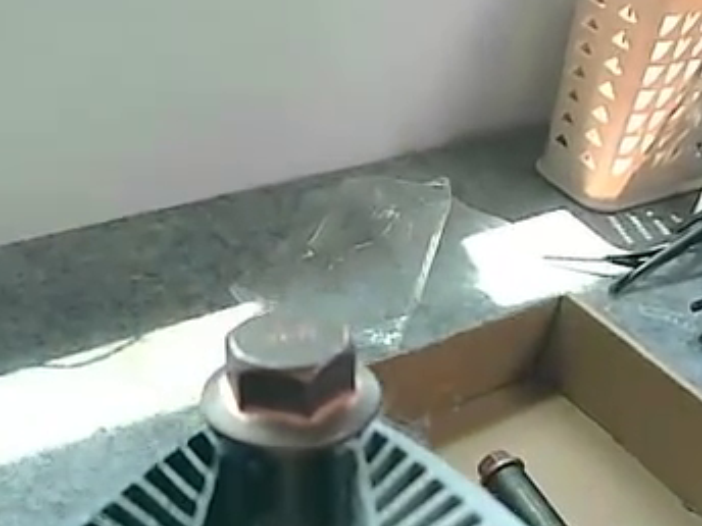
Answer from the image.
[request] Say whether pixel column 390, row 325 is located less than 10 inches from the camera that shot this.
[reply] no
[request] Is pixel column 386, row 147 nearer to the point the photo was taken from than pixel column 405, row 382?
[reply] no
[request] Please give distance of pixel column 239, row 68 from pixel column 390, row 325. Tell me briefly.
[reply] About 6.8 inches, straight-line.
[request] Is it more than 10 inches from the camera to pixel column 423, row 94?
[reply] yes
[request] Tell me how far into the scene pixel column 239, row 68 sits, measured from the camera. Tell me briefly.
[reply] Looks like 20.7 inches.
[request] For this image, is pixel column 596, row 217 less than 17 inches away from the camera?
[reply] no
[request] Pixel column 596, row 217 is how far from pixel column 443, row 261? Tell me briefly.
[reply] Looks like 5.0 inches.
